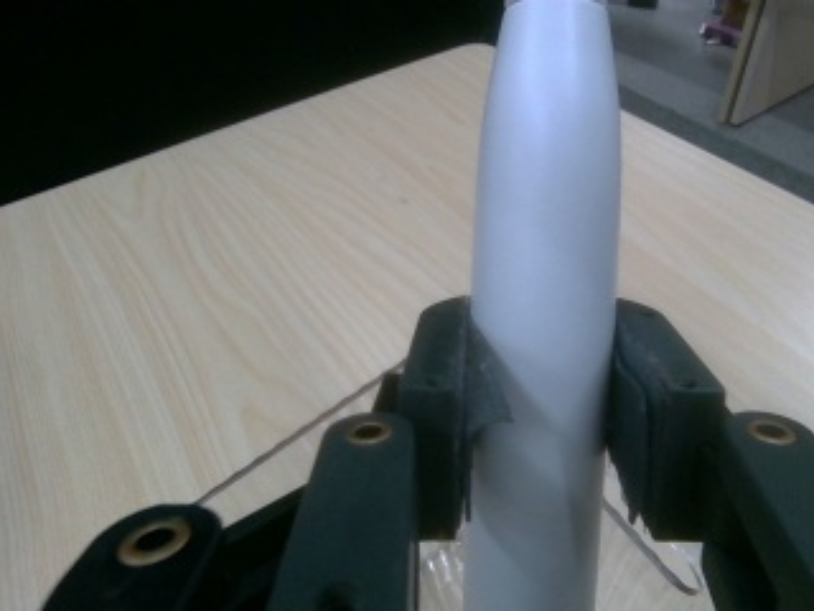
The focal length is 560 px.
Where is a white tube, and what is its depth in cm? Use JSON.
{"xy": [548, 215], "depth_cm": 8.2}
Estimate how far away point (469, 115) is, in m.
0.45
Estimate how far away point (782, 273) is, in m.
0.32
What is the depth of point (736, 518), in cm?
6.6
